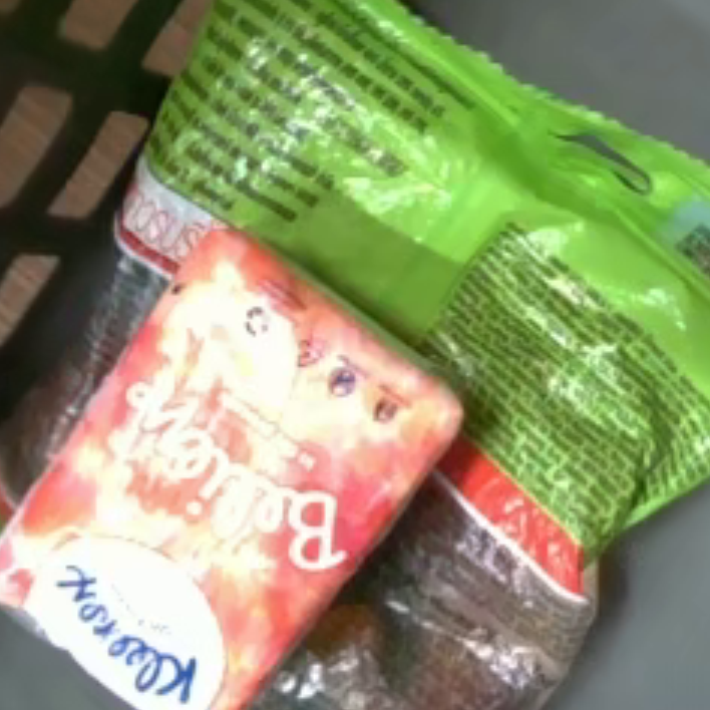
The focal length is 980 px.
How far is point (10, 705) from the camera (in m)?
0.232
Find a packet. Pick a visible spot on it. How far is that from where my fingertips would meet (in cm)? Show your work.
Where the fingertips would meet: at (445, 591), depth ≈ 9.5 cm
Packet: at (266, 425), depth ≈ 15.6 cm
Ahead = object depth - fingertip depth = 15.6 - 9.5 = 6.1 cm
Right of the fingertips ≈ -2.9 cm
Down from the fingertips ≈ -0.5 cm
Straight-line distance = sqrt(ahead^2 + right^2 + down^2) = sqrt(6.1^2 + (-2.9)^2 + (-0.5)^2) = 6.8 cm
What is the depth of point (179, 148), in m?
0.181
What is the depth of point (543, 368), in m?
0.175
